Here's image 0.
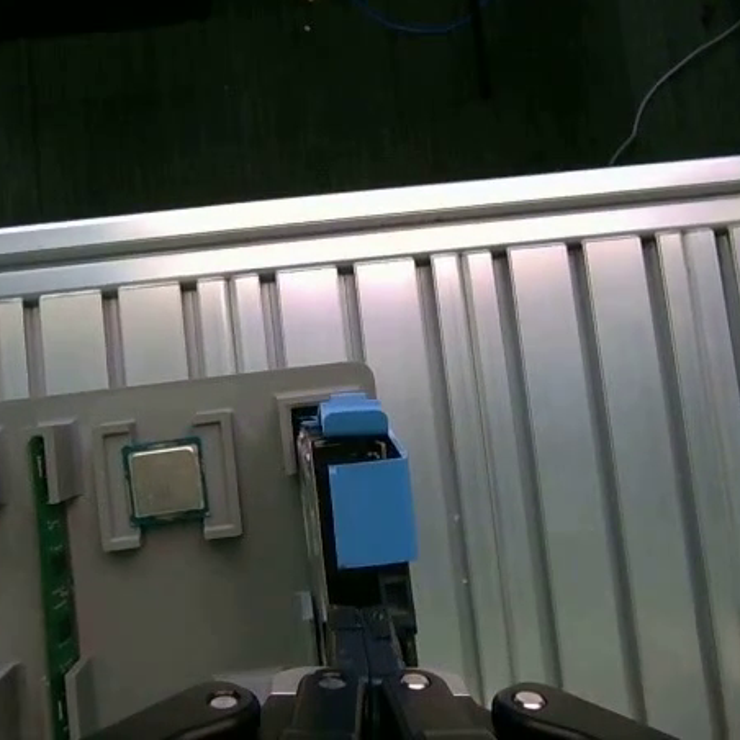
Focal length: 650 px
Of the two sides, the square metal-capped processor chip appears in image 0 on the left.
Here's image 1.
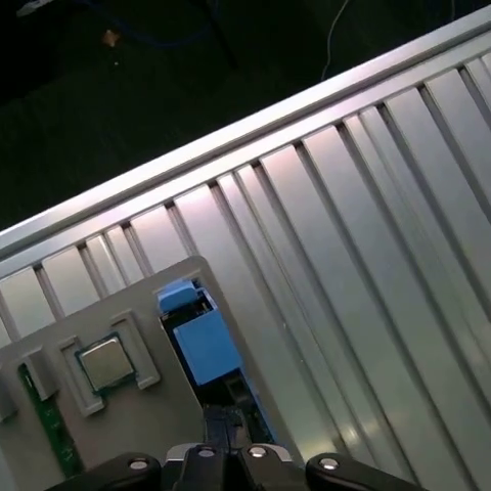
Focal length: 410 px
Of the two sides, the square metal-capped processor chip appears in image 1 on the left.
